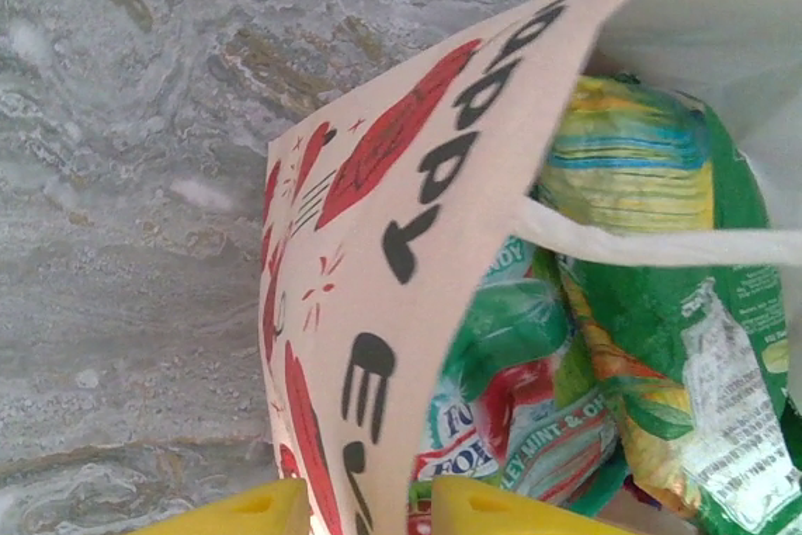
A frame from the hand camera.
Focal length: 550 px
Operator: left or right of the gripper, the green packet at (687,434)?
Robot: right
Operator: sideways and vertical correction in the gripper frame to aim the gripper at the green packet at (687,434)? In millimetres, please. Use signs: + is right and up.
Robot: [90, -29]
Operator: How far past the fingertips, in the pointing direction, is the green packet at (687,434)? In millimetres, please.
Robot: 54
